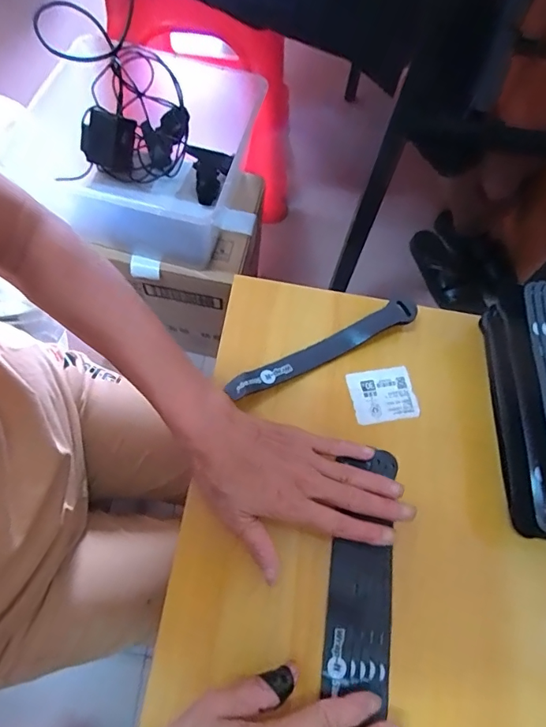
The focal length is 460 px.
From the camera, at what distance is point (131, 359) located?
0.321 m

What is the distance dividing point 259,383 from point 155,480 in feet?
0.518

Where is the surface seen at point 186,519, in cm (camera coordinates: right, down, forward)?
(-7.0, 12.6, 36.8)

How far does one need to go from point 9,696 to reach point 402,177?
1285 millimetres

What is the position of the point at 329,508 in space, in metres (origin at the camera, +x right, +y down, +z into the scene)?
(0.042, 0.108, 0.339)

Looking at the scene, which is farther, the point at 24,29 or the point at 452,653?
the point at 24,29

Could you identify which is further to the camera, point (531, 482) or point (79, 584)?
point (79, 584)

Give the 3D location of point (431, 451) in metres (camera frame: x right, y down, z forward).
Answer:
(0.149, 0.083, 0.431)

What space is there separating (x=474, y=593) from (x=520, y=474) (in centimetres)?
10.8

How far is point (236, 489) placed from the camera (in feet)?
1.054

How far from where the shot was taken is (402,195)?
1.130 meters

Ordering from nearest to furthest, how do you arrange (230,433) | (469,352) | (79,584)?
(230,433) < (79,584) < (469,352)

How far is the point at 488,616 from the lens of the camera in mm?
370

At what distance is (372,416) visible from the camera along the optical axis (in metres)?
0.406

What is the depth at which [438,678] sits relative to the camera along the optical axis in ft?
1.134

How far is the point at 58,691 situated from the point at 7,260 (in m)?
0.800

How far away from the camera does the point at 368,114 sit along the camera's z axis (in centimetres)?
135.1

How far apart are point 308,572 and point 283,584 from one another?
0.070 feet

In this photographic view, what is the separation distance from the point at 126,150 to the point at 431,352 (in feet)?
1.879

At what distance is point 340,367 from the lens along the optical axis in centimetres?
42.0

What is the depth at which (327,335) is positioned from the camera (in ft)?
1.420

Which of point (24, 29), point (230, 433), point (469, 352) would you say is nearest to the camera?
point (230, 433)

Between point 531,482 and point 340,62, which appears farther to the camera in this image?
point 340,62
